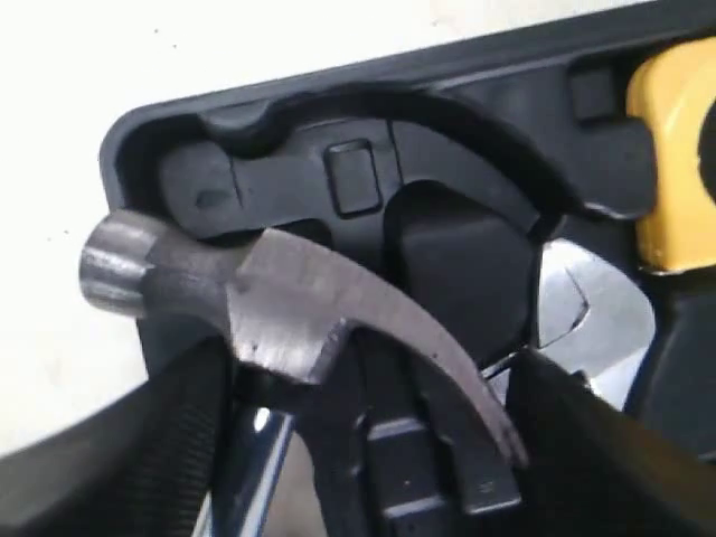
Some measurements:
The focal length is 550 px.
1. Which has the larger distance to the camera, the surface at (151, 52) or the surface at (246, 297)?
surface at (151, 52)
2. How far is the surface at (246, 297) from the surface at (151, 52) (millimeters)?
94
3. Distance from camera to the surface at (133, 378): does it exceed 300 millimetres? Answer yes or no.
No
